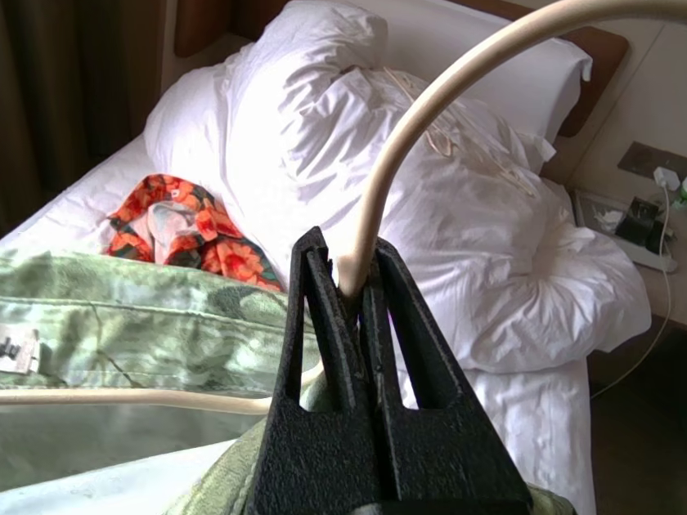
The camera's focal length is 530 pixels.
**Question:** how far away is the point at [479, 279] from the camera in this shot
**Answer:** 0.95 metres

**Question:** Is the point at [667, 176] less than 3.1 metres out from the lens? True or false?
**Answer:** true

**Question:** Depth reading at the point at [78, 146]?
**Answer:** 1.89 metres

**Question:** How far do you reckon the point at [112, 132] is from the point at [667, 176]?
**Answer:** 1.94 metres

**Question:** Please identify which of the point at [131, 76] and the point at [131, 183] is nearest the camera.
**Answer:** the point at [131, 183]

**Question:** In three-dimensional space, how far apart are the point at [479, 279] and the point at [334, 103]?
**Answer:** 0.40 metres

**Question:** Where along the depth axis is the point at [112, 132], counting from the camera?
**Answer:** 2.02 metres

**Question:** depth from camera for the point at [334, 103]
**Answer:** 0.94 metres

